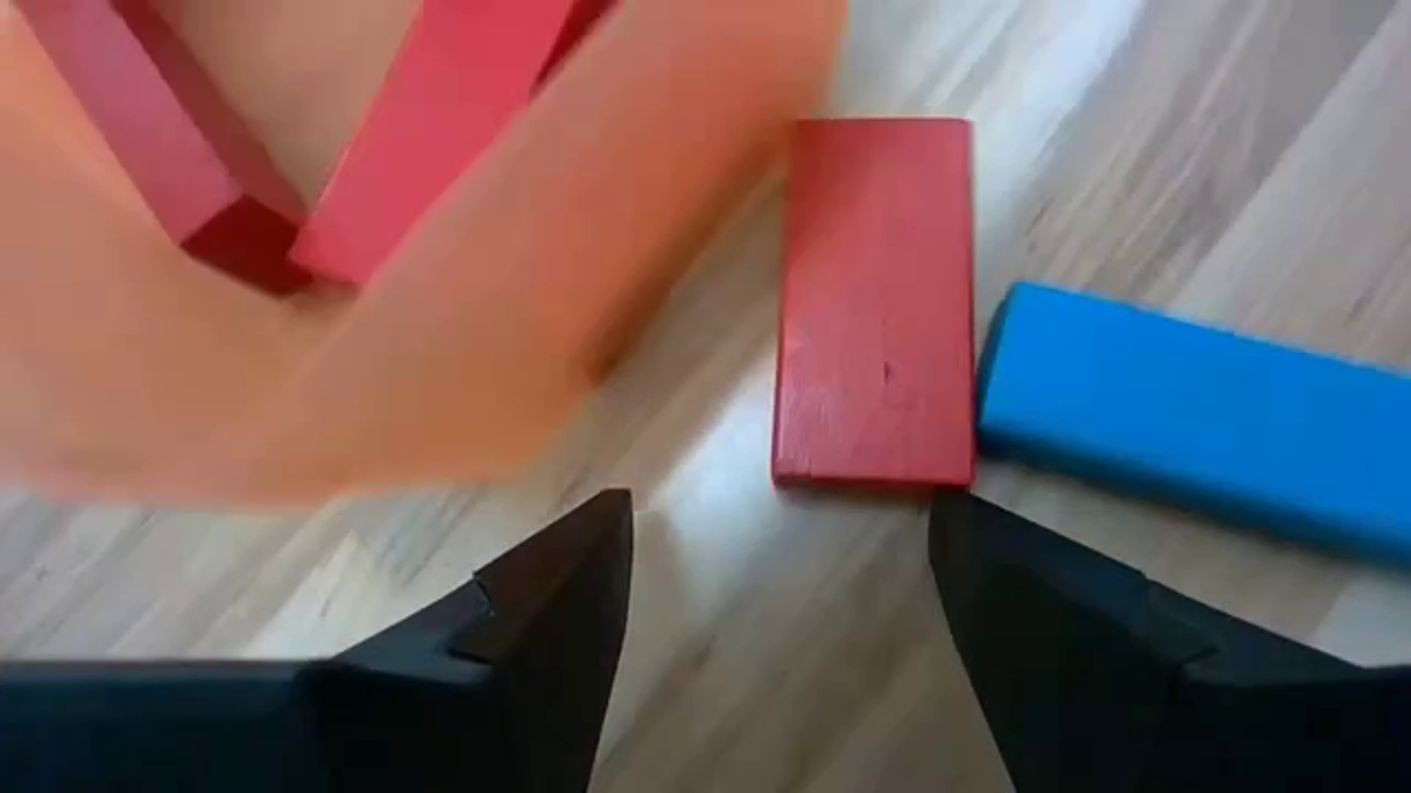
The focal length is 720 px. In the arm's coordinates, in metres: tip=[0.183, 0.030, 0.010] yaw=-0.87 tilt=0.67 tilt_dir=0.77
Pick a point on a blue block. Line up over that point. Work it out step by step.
Blue block: pixel (1202, 419)
Spot straight below the gripper: (776, 535)
Offset right in the picture ~ 0.060 m
Offset up in the picture ~ 0.012 m
Picture right, in the arm's axes = (cos(yaw), sin(yaw)) = (cos(-0.87), sin(-0.87)) = (0.645, -0.764)
Picture up, in the arm's axes = (-sin(yaw), cos(yaw)) = (0.764, 0.645)
Move = offset right * picture right + offset up * picture up = 0.060 * (0.645, -0.764) + 0.012 * (0.764, 0.645) = (0.048, -0.038) m
Target = tip + move = (0.183, 0.030) + (0.048, -0.038) = (0.231, -0.008) m
Length of the move = sqrt(0.048**2 + (-0.038)**2) = 0.061 m
Lined up to begin with (within 0.02 m)? 0.061 >= 0.02, so no
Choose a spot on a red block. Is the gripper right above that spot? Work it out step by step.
Red block: pixel (876, 298)
Spot straight below the gripper: (776, 535)
Offset right in the picture ~ 0.016 m
Offset up in the picture ~ 0.033 m
Picture right, in the arm's axes = (cos(yaw), sin(yaw)) = (cos(-0.87), sin(-0.87)) = (0.645, -0.764)
Picture up, in the arm's axes = (-sin(yaw), cos(yaw)) = (0.764, 0.645)
Move = offset right * picture right + offset up * picture up = 0.016 * (0.645, -0.764) + 0.033 * (0.764, 0.645) = (0.036, 0.009) m
Target = tip + move = (0.183, 0.030) + (0.036, 0.009) = (0.219, 0.039) m
Length of the move = sqrt(0.036**2 + 0.009**2) = 0.037 m
Lined up (within 0.02 m)? 0.037 >= 0.02, so no
